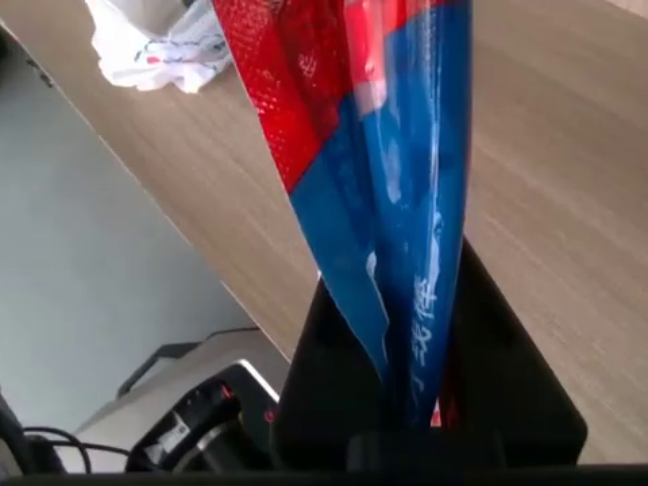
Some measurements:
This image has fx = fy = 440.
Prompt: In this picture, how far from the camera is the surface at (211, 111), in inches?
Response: 19.0in

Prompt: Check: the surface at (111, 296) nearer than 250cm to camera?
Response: yes

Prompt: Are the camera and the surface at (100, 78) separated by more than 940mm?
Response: no

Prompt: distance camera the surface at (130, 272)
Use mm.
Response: 1302mm

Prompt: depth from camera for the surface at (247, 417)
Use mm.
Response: 871mm

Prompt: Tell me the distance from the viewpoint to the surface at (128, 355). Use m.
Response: 1.198m

